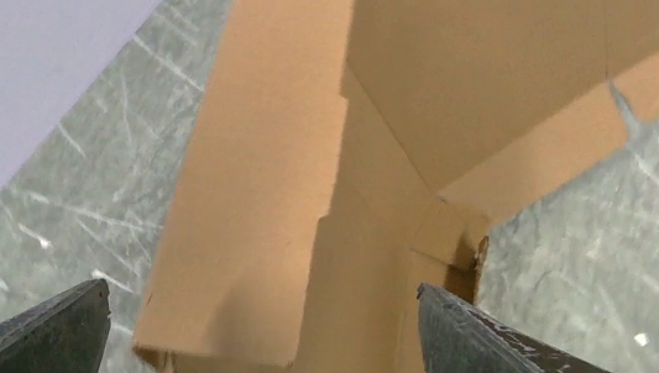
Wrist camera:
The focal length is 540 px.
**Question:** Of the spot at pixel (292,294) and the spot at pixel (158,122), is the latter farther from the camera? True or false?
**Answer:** True

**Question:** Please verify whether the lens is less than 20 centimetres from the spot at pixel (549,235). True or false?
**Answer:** False

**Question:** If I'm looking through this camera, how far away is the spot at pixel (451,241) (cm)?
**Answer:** 51.0

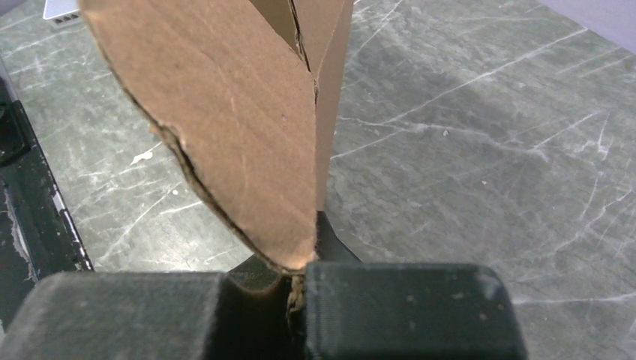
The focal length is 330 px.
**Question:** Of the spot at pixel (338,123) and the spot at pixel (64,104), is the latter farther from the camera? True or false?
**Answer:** True

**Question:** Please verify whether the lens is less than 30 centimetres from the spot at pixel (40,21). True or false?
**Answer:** False

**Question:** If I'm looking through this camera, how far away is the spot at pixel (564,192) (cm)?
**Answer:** 36.2

